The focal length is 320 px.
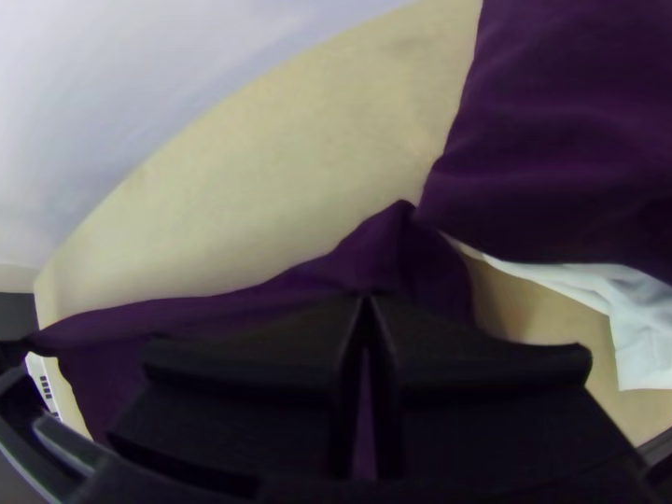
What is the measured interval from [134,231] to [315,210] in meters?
0.22

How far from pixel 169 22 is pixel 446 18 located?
28.5 centimetres

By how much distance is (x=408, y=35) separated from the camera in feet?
0.63

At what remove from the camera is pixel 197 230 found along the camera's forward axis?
25.8 centimetres

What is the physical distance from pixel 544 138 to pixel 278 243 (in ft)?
0.61

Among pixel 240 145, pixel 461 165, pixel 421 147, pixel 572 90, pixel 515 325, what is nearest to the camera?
pixel 572 90

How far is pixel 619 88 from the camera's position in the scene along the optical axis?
51 mm

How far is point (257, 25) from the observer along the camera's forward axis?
0.29 meters

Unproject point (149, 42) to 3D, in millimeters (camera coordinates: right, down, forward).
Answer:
(-222, -226, 260)

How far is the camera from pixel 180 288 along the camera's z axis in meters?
0.27

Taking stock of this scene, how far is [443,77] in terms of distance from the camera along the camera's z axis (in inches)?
7.18

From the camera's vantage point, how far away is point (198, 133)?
0.868 ft

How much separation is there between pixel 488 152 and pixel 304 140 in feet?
0.54

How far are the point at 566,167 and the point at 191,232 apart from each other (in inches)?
10.60

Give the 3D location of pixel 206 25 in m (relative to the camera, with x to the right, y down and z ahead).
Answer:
(-0.153, -0.243, 0.270)

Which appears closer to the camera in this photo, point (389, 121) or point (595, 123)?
point (595, 123)

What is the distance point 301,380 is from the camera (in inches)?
1.55

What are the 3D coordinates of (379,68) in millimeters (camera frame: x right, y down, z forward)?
(29, -130, 200)

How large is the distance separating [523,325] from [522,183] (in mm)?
128

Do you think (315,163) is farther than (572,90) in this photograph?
Yes

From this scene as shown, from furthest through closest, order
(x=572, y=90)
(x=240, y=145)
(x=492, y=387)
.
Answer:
(x=240, y=145) → (x=572, y=90) → (x=492, y=387)

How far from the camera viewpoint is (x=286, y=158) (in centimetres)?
22.6

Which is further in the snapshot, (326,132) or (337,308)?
(326,132)
